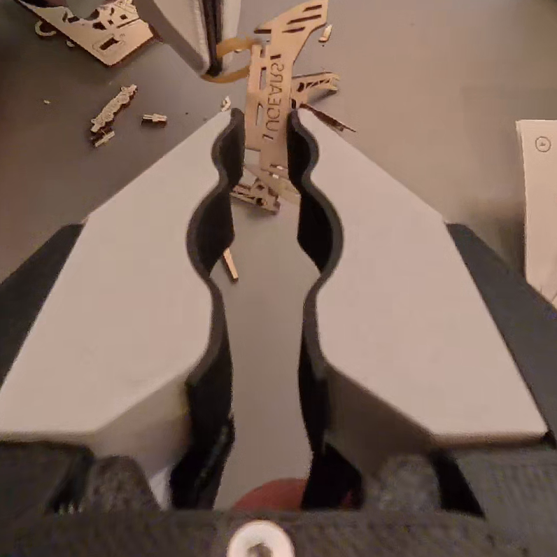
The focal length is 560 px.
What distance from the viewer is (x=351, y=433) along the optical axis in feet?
0.253

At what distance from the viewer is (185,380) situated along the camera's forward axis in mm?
72

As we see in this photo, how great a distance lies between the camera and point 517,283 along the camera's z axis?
8.6 cm

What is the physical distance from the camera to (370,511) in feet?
0.191

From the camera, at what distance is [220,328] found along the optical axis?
80mm

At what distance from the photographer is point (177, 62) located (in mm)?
272

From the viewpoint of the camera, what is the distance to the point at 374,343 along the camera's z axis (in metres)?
0.077
